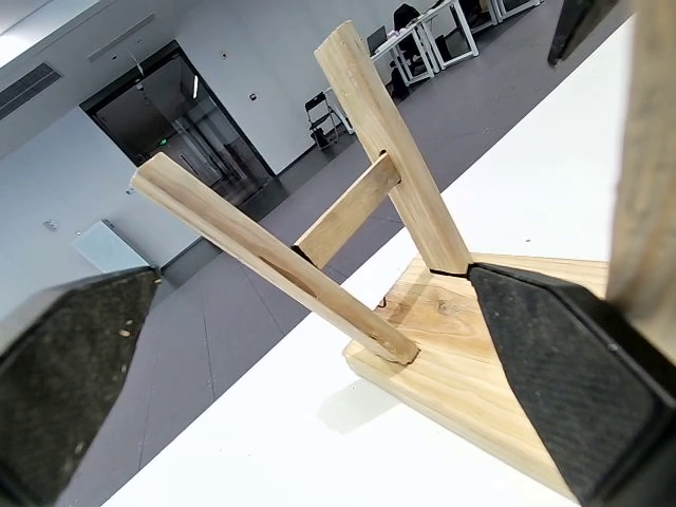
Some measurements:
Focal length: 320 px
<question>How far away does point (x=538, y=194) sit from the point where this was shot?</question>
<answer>37.8 cm</answer>
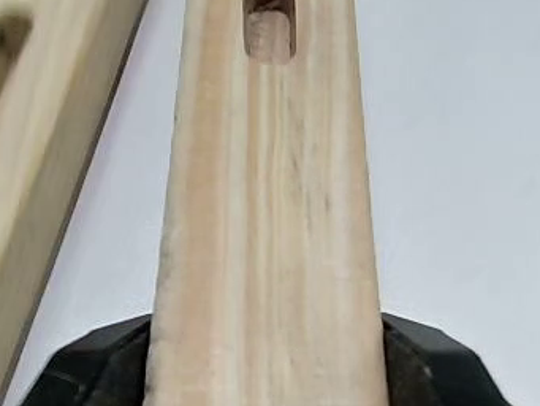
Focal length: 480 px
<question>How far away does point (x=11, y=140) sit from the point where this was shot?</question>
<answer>11.2 cm</answer>
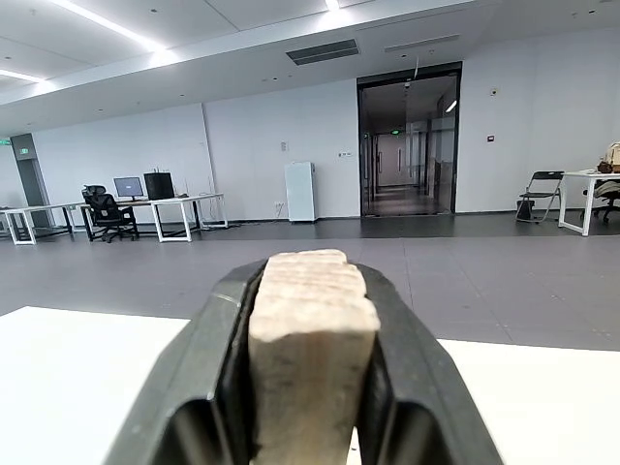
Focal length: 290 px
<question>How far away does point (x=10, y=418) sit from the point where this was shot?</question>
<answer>30.9 cm</answer>
